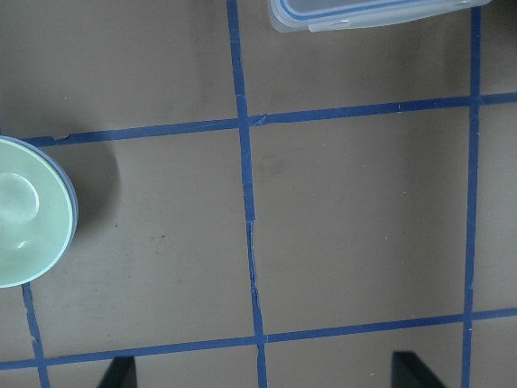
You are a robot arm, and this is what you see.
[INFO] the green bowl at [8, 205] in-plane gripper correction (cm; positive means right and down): (-23.4, -3.6)
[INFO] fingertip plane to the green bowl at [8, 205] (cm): 26.4
